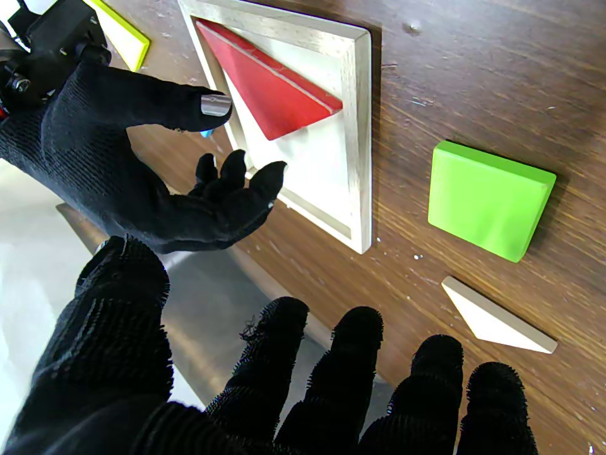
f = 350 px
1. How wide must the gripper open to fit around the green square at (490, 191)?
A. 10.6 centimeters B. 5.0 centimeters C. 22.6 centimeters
B
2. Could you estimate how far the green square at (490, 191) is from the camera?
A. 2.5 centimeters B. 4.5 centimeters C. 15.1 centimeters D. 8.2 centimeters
C
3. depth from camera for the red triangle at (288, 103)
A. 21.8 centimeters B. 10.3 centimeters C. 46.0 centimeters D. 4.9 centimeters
A
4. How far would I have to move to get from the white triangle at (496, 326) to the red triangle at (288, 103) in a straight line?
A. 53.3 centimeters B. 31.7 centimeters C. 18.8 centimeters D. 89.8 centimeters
C
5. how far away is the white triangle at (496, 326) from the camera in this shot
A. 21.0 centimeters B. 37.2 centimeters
A
